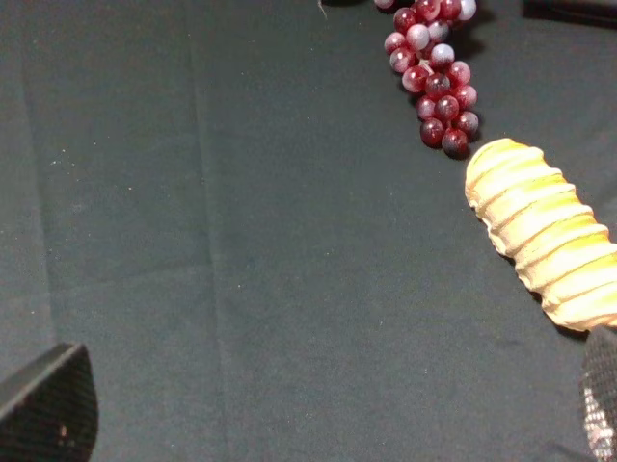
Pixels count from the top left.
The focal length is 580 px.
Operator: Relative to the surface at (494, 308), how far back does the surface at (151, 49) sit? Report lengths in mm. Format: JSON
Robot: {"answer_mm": 115}
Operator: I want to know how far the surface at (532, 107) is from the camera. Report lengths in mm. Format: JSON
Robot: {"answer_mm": 477}
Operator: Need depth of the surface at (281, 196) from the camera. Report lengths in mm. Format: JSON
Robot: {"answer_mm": 425}
